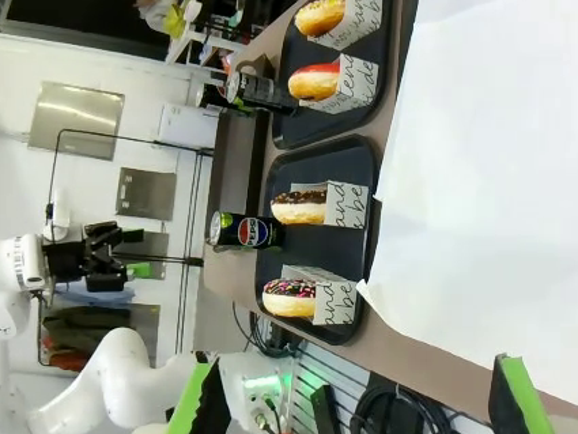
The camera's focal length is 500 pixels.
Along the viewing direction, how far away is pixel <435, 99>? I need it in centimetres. It's roughly 44.2 centimetres from the lens.
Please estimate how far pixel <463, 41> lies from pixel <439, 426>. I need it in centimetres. Around 44.7 centimetres.
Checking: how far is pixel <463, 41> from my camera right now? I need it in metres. Somewhere near 0.421 metres.
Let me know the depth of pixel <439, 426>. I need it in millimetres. 558 millimetres, roughly.
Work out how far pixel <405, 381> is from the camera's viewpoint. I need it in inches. Depth: 18.1 inches.
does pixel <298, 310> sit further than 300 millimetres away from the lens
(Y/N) Y
